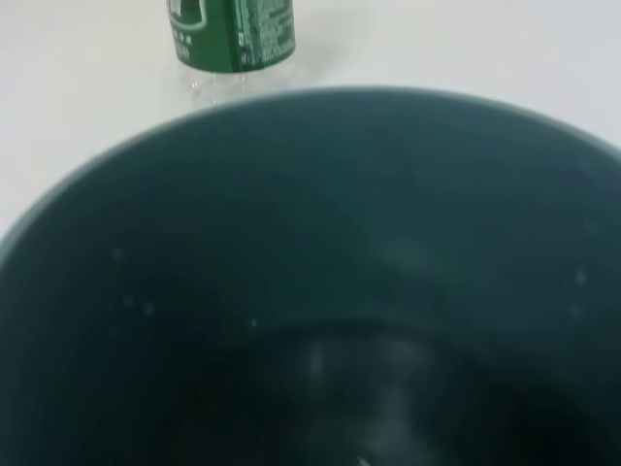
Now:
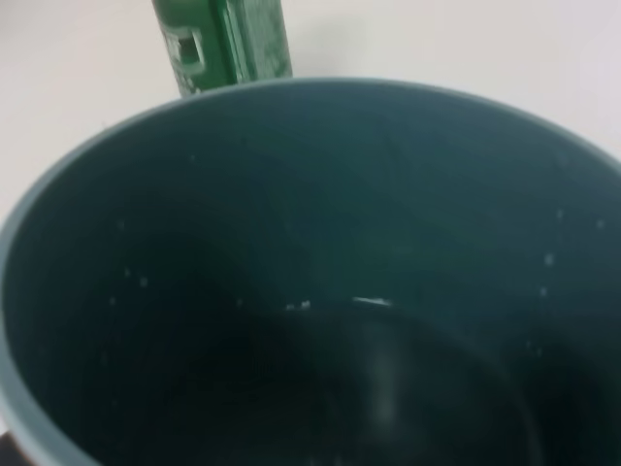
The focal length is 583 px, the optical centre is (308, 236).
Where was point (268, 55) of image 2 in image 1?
[272, 17]
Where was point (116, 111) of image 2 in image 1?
[105, 68]
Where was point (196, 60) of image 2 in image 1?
[195, 13]
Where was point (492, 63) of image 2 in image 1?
[494, 53]
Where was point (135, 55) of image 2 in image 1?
[128, 19]
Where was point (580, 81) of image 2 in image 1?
[582, 75]
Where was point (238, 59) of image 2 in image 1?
[239, 16]
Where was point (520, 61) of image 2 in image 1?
[522, 54]
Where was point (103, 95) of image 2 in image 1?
[92, 53]
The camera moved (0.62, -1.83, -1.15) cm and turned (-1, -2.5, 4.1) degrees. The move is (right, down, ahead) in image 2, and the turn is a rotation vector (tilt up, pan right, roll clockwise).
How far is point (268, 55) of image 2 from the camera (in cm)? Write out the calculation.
Match in image 1: (272, 17)
Lens distortion: small
With the camera's turn undone = (272, 17) rotated by (1, 2.5, -4.1) degrees = (281, 8)
Parallax in y = 8 − 55 = -47 px
Pixels from centre = 8 − 236 = -228 px
Depth = (focal length × move down − pixels from centre × move ahead) / parallax = (583 × (-1.83) − (-228) × (-1.15)) / (-47) = (-1066.89 − 262.2) / (-47) = -1329.09 / (-47) = 28.3 cm
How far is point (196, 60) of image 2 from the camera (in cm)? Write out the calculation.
Match in image 1: (195, 13)
Lens distortion: small
With the camera's turn undone = (195, 13) rotated by (1, 2.5, -4.1) degrees = (205, 11)
Parallax in y = 11 − 60 = -49 px
Pixels from centre = 11 − 236 = -225 px
Depth = (focal length × move down − pixels from centre × move ahead) / parallax = (583 × (-1.83) − (-225) × (-1.15)) / (-49) = (-1066.89 − 258.75) / (-49) = -1325.64 / (-49) = 27.1 cm
